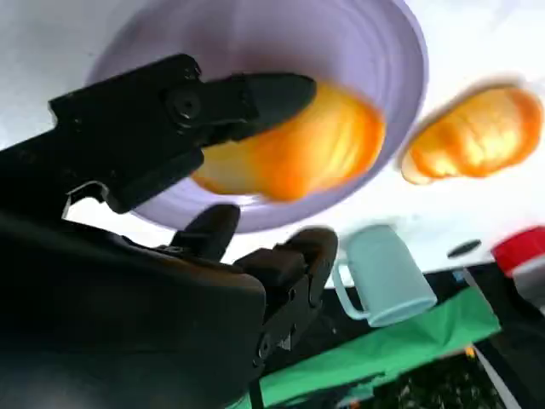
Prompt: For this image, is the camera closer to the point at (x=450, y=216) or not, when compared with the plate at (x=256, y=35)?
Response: No

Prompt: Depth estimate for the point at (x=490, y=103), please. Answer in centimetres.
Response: I'd estimate 24 centimetres.

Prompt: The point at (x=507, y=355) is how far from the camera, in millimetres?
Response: It's 1051 millimetres away.

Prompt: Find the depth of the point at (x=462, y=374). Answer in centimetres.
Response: Roughly 346 centimetres.

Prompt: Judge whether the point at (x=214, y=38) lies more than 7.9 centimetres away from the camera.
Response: Yes

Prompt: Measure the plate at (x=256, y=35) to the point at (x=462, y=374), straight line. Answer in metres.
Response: 4.27 metres

